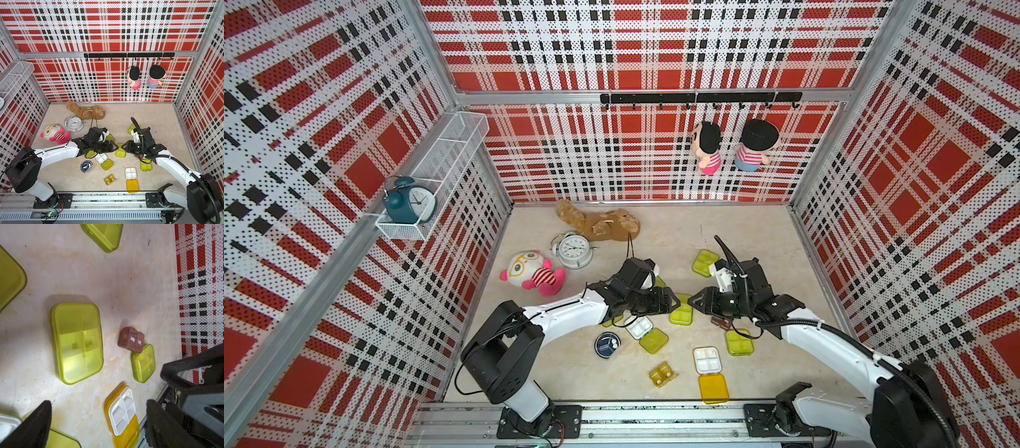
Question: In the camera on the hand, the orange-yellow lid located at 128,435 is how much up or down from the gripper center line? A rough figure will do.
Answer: 0.22 meters down

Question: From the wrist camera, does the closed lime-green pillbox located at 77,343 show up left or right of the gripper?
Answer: Left

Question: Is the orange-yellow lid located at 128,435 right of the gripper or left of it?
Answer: Right

